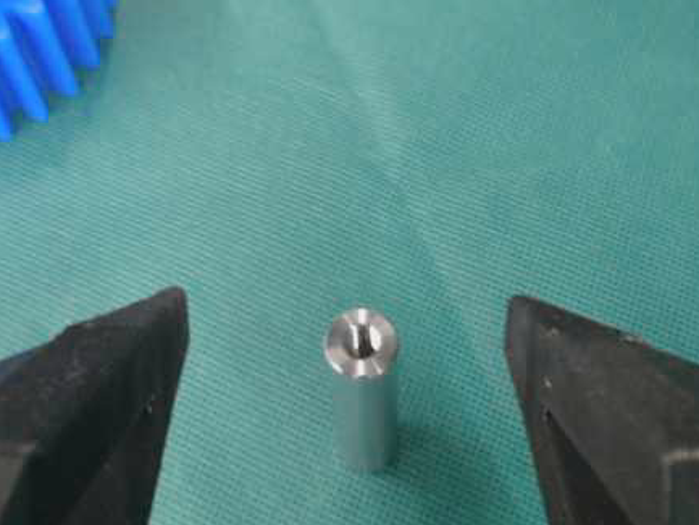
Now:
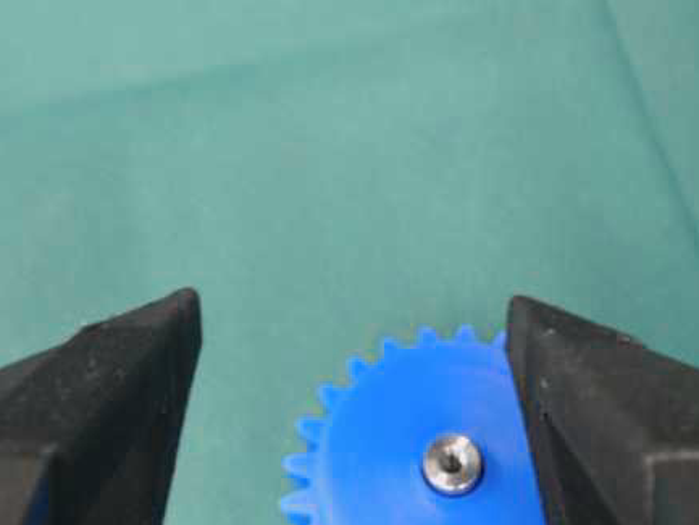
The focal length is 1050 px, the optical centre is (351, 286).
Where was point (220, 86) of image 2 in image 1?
out of view
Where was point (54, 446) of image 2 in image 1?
on the gripper
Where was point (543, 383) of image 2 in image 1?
on the gripper
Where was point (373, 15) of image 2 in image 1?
out of view
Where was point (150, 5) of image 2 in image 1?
out of view
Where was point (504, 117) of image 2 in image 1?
out of view
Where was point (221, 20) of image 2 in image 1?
out of view
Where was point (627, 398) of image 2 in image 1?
on the gripper
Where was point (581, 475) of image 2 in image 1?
on the gripper
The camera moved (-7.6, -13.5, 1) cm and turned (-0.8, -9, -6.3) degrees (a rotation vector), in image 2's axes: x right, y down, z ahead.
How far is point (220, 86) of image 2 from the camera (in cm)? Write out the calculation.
In image 1: out of view, so can't triangulate
Estimated depth ≈ 33.5 cm
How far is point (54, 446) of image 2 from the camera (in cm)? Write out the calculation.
In image 1: it moves with the camera, so can't triangulate
Estimated depth ≈ 9.7 cm
